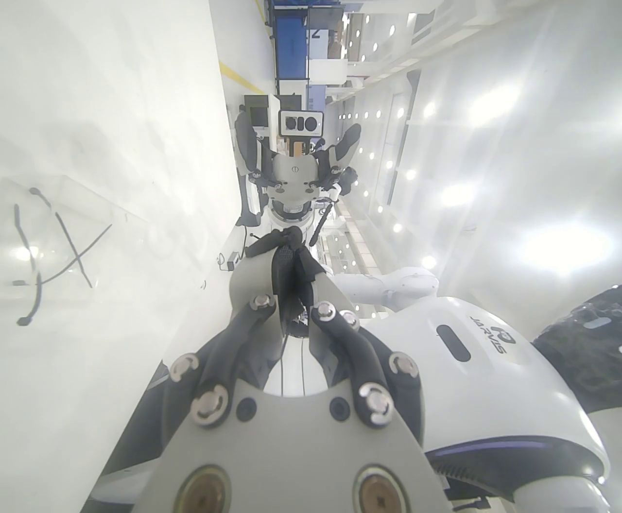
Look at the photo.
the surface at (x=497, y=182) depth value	330 cm
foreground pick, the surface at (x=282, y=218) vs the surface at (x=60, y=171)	the surface at (x=60, y=171)
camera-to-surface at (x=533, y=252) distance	290 cm
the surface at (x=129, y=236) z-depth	28 cm
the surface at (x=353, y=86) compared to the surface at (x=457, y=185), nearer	the surface at (x=457, y=185)
